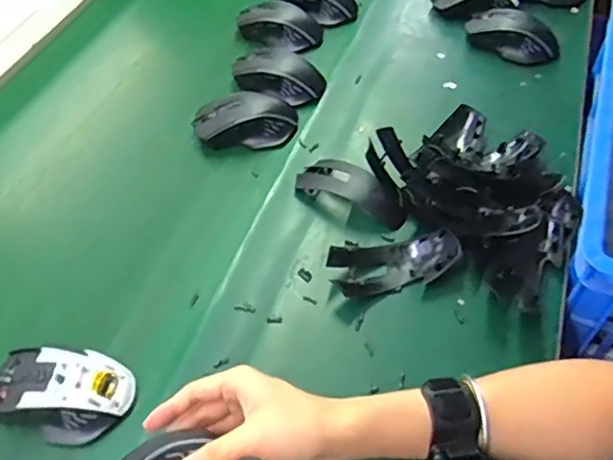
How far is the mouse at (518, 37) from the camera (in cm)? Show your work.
Edge pixels: (469, 19), (558, 58)
Physical size ≈ 12.6 cm
Size in the image = √((558 - 469)² + (58 - 19)²) = 97 px
Focal length ≈ 610 px
Distance from the camera = focal length · physical size / size in the image = 610 · 12.6 / 97 = 79.2 cm
